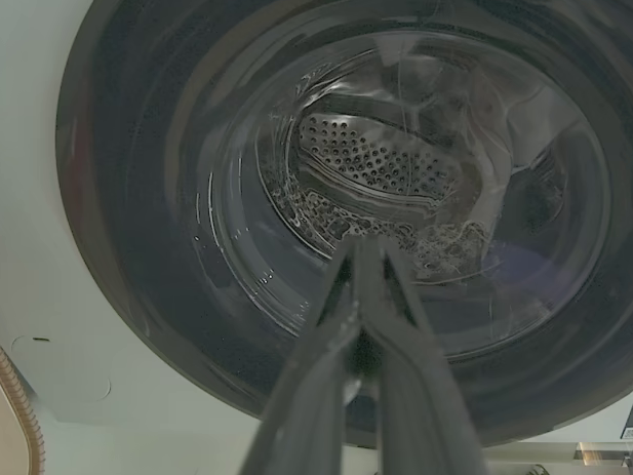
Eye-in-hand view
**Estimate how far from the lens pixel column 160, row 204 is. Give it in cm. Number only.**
38.3

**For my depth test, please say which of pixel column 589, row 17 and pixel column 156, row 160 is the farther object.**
pixel column 156, row 160

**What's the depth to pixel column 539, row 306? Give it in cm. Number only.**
39.1

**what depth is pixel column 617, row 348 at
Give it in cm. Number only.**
36.7

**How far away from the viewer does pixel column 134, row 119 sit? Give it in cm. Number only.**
34.3

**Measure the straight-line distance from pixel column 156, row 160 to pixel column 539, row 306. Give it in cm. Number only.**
31.5

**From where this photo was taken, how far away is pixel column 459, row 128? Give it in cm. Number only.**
35.0

